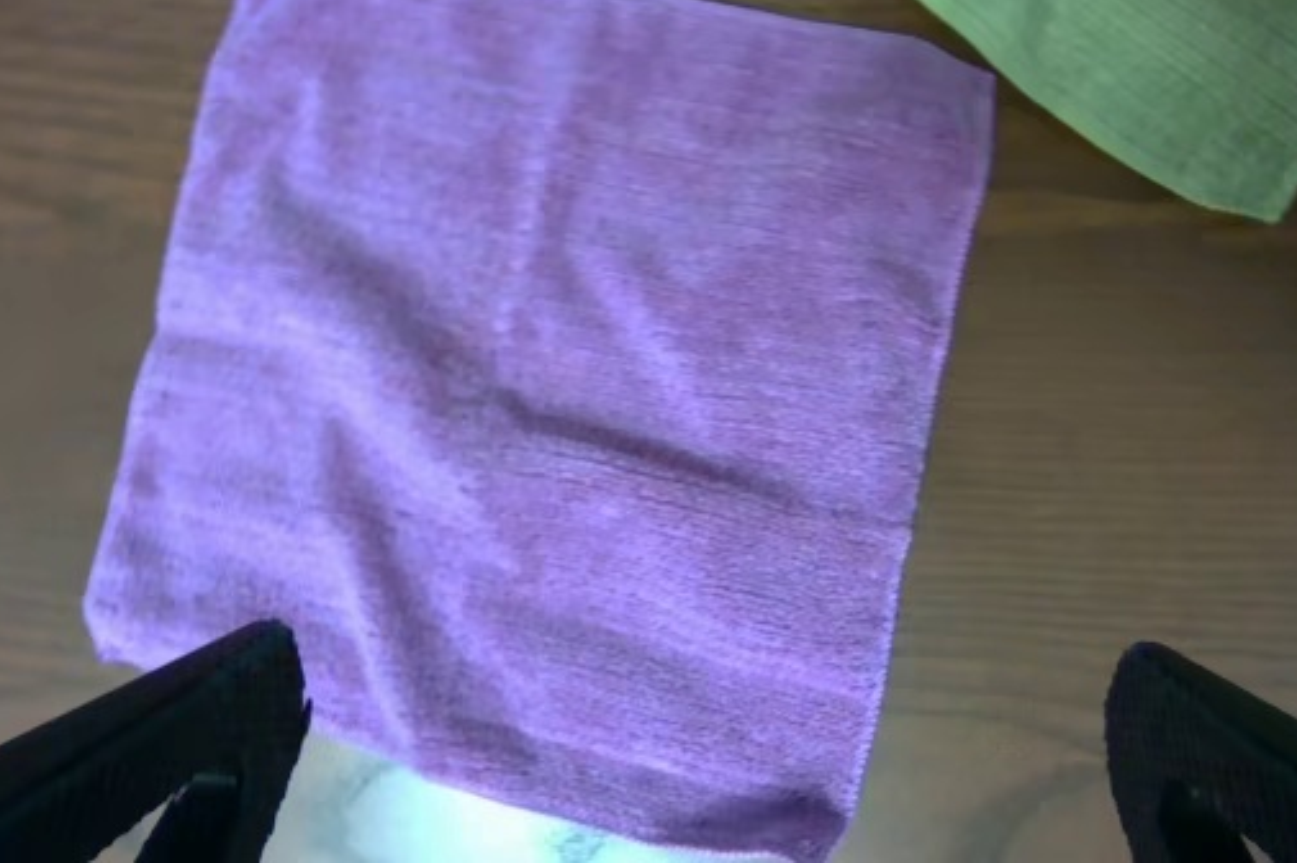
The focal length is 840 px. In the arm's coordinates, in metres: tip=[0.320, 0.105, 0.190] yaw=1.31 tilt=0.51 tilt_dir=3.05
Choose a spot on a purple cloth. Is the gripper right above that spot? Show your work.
Purple cloth: pixel (530, 425)
Spot straight below the gripper: (756, 539)
Error right in the picture ≈ -0.082 m
Error up in the picture ≈ 0.040 m
Picture right, in the arm's axes = (cos(yaw), sin(yaw)) = (cos(1.31), sin(1.31)) = (0.258, 0.966)
Picture up, in the arm's axes = (-sin(yaw), cos(yaw)) = (-0.966, 0.258)
Move = error right × picture right + error up × picture up = -0.082 × (0.258, 0.966) + 0.040 × (-0.966, 0.258) = (-0.060, -0.069) m
Target = tip + move = (0.320, 0.105) + (-0.060, -0.069) = (0.260, 0.036) m
Length of the move = √((-0.060)² + (-0.069)²) = 0.091 m
Lined up (within 0.02 m)? 0.091 ≥ 0.02, so no
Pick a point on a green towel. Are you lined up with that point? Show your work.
Green towel: pixel (1218, 52)
Spot straight below the gripper: (756, 539)
Error right in the picture ≈ 0.149 m
Error up in the picture ≈ 0.161 m
Picture right, in the arm's axes = (cos(yaw), sin(yaw)) = (cos(1.31), sin(1.31)) = (0.258, 0.966)
Picture up, in the arm's axes = (-sin(yaw), cos(yaw)) = (-0.966, 0.258)
Move = error right × picture right + error up × picture up = 0.149 × (0.258, 0.966) + 0.161 × (-0.966, 0.258) = (-0.117, 0.185) m
Target = tip + move = (0.320, 0.105) + (-0.117, 0.185) = (0.203, 0.290) m
Length of the move = √((-0.117)² + 0.185²) = 0.219 m
Lined up (within 0.02 m)? 0.219 ≥ 0.02, so no
